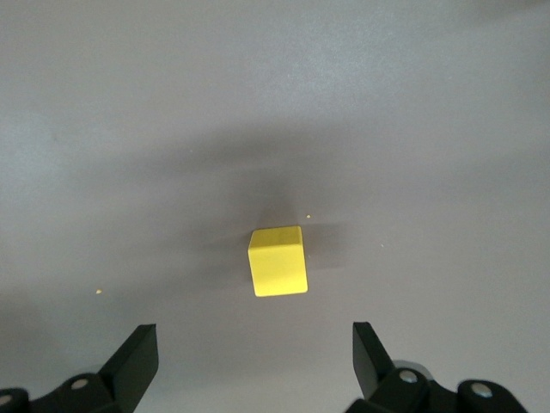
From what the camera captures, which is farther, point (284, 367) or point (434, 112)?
point (284, 367)

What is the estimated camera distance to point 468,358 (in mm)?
382

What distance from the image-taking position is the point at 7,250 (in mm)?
362

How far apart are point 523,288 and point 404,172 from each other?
188mm

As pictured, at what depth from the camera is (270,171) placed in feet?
1.07

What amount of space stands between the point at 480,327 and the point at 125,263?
1.312ft

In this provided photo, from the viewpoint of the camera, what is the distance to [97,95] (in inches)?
12.19

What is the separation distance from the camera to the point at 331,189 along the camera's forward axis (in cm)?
32.9

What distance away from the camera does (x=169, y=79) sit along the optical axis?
0.30 meters

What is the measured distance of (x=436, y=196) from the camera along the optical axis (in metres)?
0.33

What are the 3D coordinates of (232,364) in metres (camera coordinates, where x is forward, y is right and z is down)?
(0.397, -0.053, 0.187)

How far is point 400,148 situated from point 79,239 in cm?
34.5

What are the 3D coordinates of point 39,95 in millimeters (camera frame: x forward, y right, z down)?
(311, -224, -107)

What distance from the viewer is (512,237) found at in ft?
1.10

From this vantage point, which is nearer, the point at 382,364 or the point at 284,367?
the point at 382,364

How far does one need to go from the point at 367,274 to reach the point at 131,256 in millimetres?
254

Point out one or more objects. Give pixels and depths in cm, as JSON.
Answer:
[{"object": "yellow block", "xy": [277, 261], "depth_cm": 30.5}]

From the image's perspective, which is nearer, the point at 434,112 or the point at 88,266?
the point at 434,112
